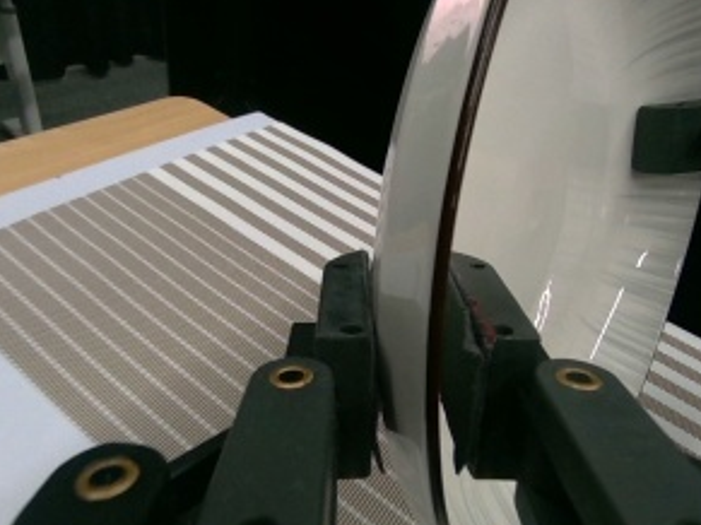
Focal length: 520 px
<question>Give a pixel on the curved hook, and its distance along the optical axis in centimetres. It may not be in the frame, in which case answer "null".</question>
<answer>null</answer>
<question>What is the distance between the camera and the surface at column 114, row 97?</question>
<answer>188.6 cm</answer>
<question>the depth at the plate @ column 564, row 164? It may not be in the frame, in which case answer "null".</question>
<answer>17.7 cm</answer>
